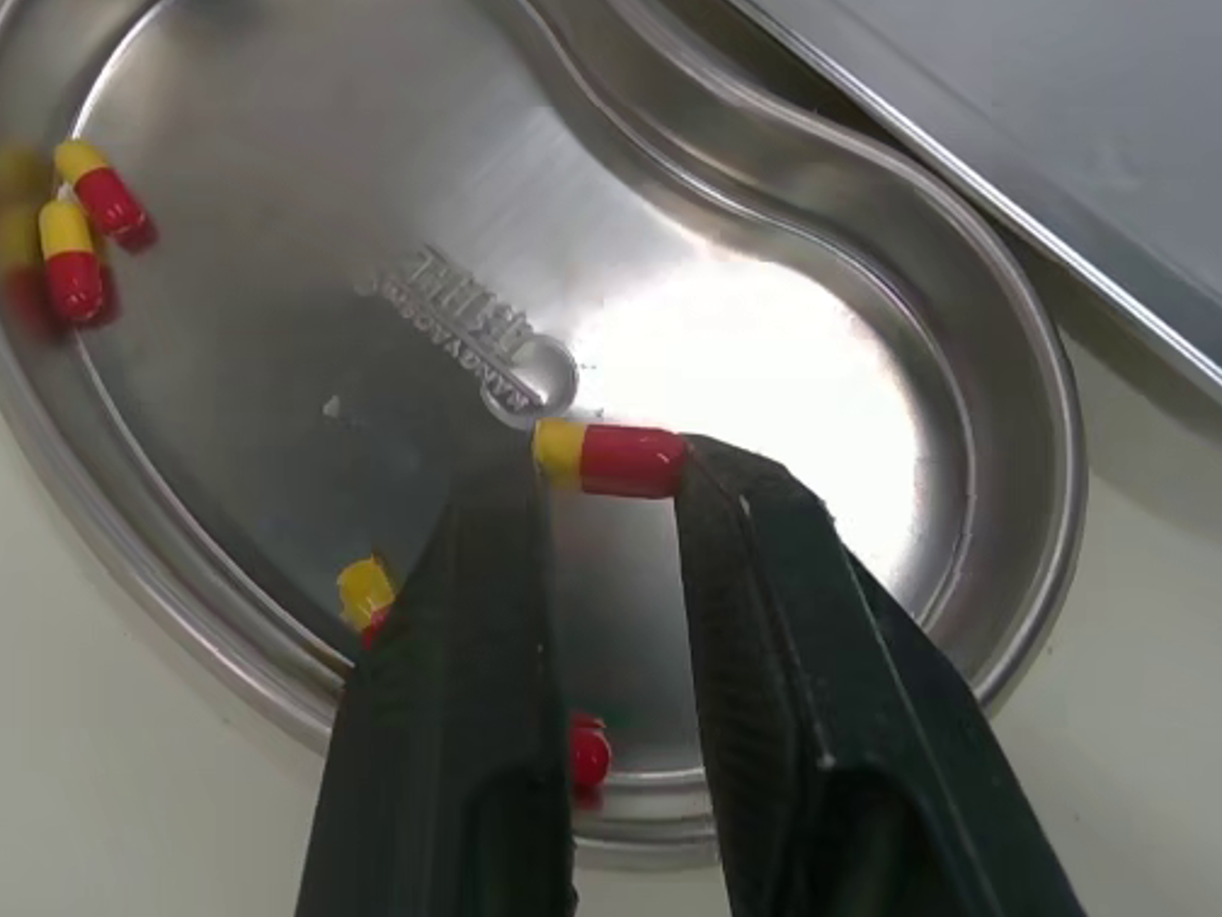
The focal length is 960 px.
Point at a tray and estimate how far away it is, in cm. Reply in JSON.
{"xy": [464, 197], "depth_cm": 16.1}
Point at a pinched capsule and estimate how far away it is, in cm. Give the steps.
Position in the image: (115, 209)
Edges: (64, 144), (140, 245)
Span in the image = √((140 − 64)² + (245 − 144)²) = 126 px
True span ≈ 2.0 cm
Depth = focal length × true span / span in the image = 960 × 2.0 / 126 = 15.2 cm
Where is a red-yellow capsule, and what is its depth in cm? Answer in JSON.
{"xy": [587, 457], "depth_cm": 10.6}
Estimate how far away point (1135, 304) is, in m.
0.13
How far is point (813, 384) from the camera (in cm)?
14.8
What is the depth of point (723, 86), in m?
0.14
